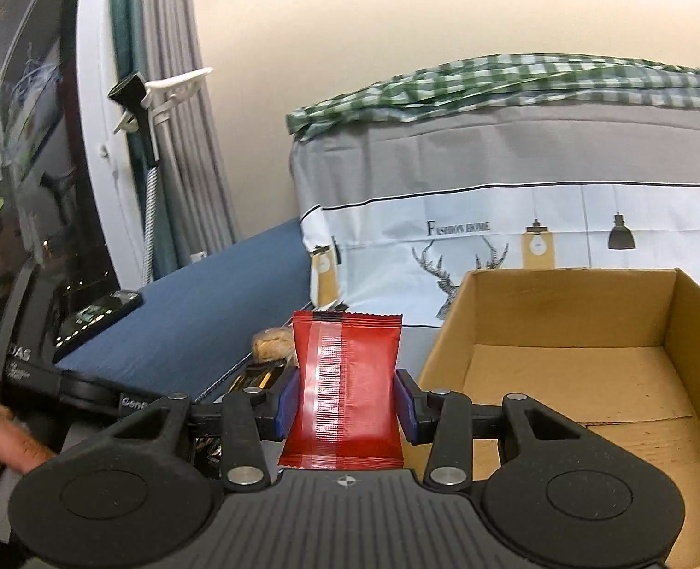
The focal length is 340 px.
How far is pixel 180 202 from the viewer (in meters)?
0.833

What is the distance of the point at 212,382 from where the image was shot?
421mm

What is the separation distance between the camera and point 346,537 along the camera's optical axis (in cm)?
4.2

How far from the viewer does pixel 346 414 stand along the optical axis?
0.124 meters

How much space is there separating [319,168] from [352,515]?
732 millimetres

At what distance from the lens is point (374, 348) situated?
0.143 meters

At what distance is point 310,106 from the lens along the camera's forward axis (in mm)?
706

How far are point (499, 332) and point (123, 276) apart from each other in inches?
44.47

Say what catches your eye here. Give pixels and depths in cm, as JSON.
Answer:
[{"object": "open cardboard box", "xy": [576, 382], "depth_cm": 30.2}, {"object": "red snack packet", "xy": [346, 391], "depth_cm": 13.0}]

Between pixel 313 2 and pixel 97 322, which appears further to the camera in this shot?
pixel 313 2

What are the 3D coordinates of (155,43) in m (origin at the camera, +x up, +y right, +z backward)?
(0.764, -0.604, -0.754)

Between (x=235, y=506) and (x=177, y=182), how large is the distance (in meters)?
0.921

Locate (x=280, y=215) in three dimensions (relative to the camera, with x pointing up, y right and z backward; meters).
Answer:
(0.217, -0.218, -1.059)

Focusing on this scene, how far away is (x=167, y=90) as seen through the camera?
661 millimetres

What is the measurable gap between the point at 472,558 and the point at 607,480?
0.033 metres

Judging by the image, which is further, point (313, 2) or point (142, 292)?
point (313, 2)

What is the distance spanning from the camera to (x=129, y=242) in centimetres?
99.4

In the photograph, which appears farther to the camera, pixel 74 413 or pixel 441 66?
pixel 441 66
